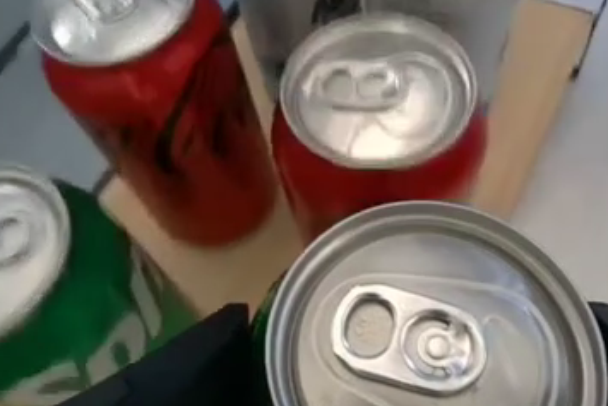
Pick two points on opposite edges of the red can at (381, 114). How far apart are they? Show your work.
True span ≈ 5.9 cm
Opposite edges: (273, 142), (474, 91)
Span in pixels = √((474 − 273)² + (142 − 91)²) = 207 px
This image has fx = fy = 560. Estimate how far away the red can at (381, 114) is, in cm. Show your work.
Depth = focal length × true span ÷ span in pixels = 560 × 5.9 ÷ 207 = 16.0 cm
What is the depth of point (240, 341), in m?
0.099
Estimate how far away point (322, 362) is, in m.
0.087
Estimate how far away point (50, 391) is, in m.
0.147
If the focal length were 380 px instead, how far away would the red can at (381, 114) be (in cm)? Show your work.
Depth = focal length × true span ÷ span in pixels = 380 × 5.9 ÷ 207 = 10.8 cm
